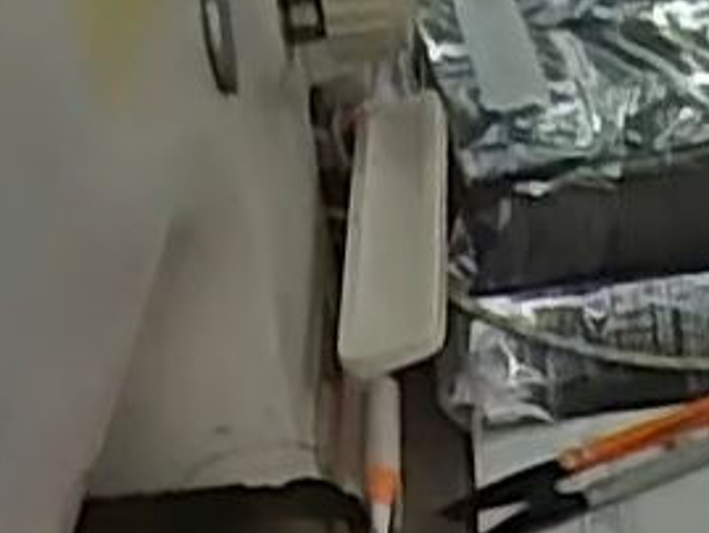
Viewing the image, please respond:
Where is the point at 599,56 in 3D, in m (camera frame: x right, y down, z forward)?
(0.066, -0.057, 0.467)

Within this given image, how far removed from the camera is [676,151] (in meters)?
0.43

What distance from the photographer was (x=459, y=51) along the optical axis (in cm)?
47.1

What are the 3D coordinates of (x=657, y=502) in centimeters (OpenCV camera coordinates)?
(7.4, 5.8, 41.4)

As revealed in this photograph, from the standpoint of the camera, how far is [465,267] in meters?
0.43

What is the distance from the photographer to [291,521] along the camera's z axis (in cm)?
31.5

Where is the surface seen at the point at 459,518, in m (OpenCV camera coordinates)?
(0.026, 0.062, 0.425)

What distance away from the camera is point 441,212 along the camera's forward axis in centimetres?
40.5

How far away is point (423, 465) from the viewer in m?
0.43

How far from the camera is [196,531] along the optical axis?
321mm

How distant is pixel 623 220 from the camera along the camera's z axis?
1.429ft

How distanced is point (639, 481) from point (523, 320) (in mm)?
52

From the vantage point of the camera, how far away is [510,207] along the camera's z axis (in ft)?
1.39
